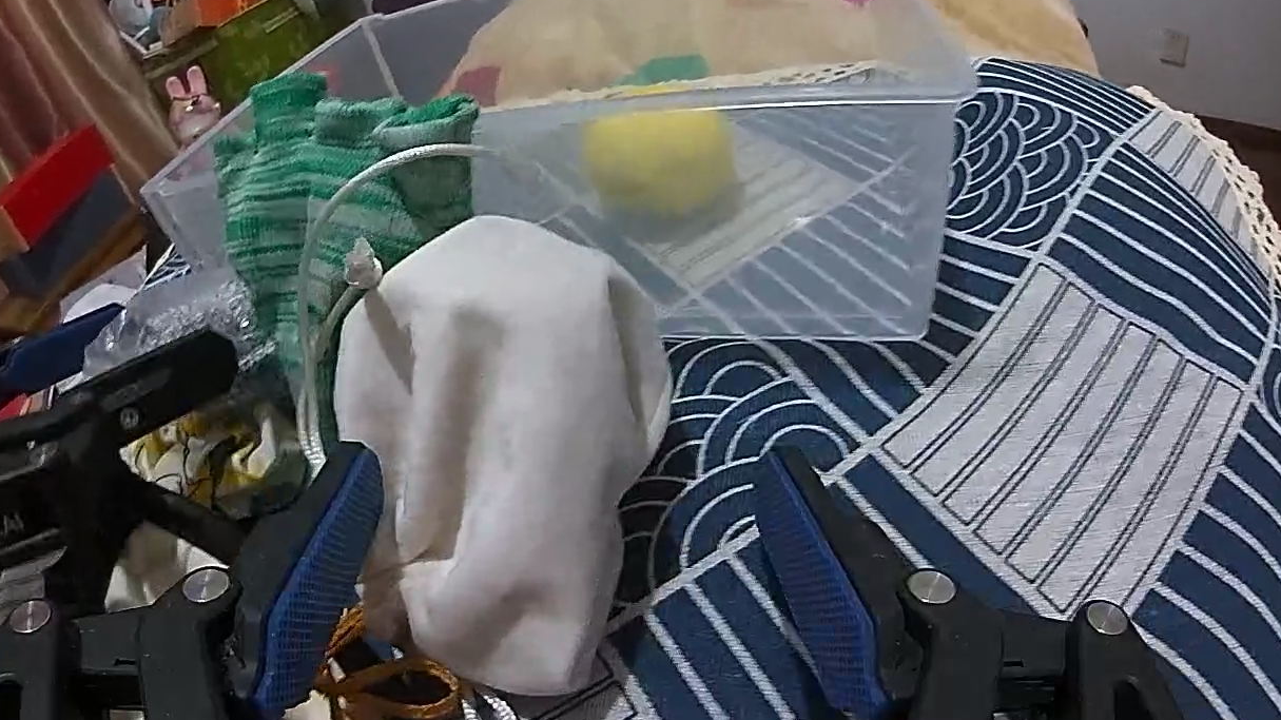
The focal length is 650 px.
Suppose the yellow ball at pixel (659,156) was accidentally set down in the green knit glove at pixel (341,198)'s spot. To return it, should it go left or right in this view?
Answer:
right
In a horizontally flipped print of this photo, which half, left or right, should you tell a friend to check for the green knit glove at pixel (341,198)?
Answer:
right
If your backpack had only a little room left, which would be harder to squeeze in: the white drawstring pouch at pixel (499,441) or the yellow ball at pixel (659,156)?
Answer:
the white drawstring pouch
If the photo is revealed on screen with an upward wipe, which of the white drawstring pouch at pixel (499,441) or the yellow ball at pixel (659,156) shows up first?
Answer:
the white drawstring pouch
